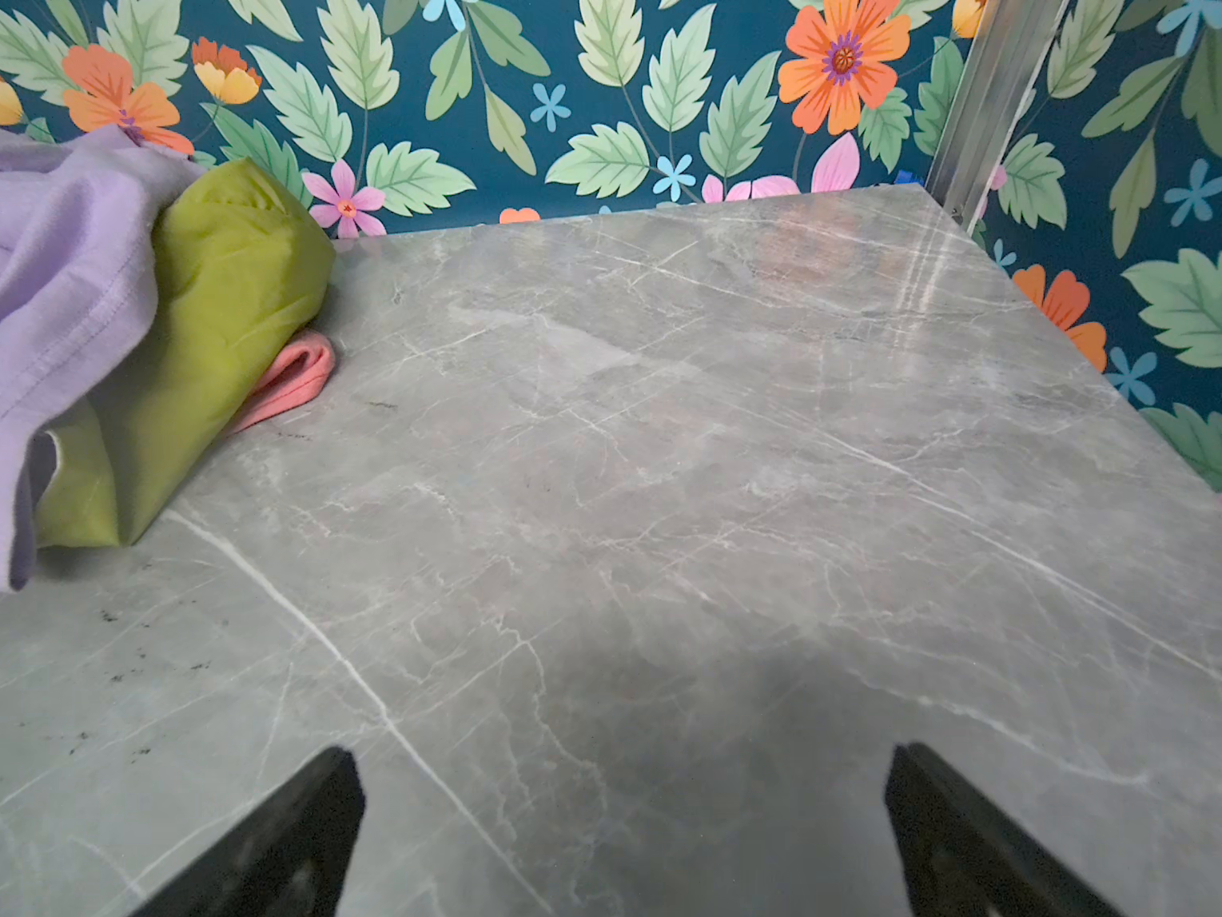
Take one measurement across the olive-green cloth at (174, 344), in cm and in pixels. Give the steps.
True size ≈ 18.5 cm
Opposite edges: (36, 519), (292, 195)
Apparent size = √((292 - 36)² + (519 - 195)²) = 413 px
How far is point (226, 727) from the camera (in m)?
0.180
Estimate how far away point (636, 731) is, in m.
0.172
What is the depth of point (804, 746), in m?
0.167
